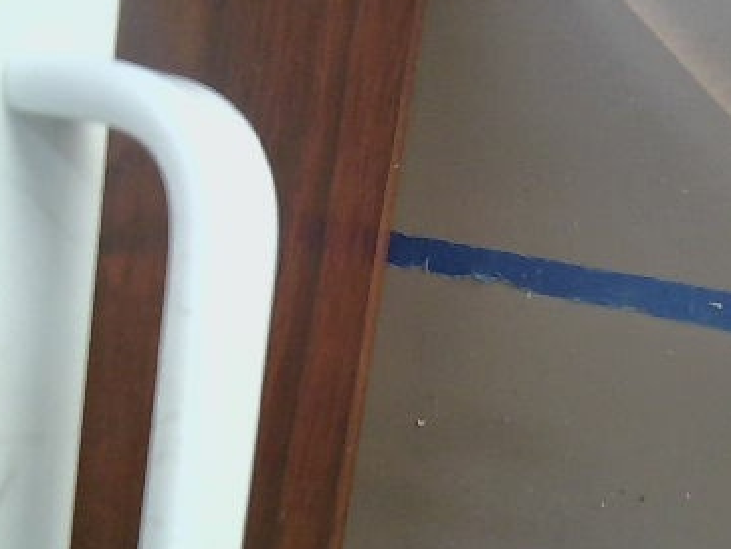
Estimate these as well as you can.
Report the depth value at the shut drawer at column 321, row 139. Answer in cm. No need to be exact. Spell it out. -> Twenty-one centimetres
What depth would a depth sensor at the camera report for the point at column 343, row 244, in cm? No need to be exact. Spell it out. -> Twenty-three centimetres
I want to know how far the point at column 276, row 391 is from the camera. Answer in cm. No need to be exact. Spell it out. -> Twenty-one centimetres
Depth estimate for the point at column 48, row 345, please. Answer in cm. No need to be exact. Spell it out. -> Thirteen centimetres
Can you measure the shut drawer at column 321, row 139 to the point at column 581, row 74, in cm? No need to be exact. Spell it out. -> Eight centimetres
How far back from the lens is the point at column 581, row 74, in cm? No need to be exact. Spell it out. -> Twenty-four centimetres
